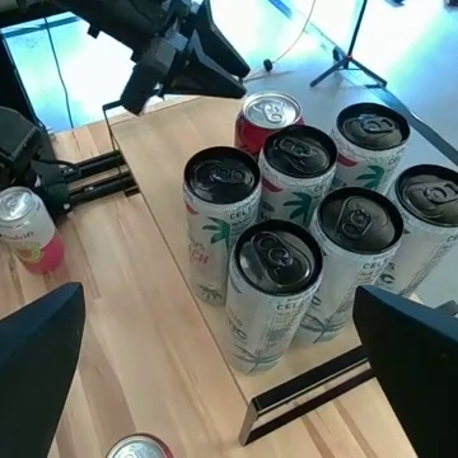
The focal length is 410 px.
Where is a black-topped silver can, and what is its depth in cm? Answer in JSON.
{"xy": [356, 223], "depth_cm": 26.4}
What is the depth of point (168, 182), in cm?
49.6
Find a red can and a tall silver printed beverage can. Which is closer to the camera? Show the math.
Red can: at (272, 110), depth ≈ 38.2 cm
Tall silver printed beverage can: at (222, 172), depth ≈ 29.6 cm
Comparison: 29.6 < 38.2
Closer to the camera: tall silver printed beverage can
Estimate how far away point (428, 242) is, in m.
0.273
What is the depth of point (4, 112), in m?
0.532
